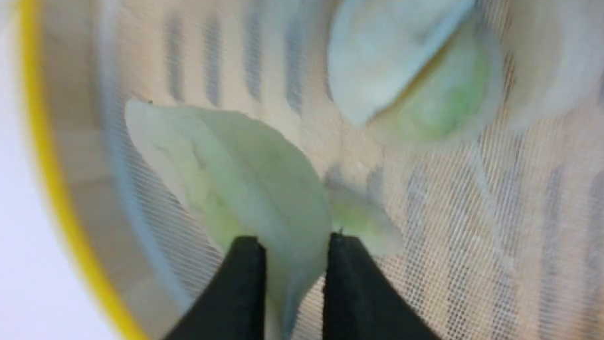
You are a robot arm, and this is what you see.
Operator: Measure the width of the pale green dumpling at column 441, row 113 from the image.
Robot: roughly 0.040 m
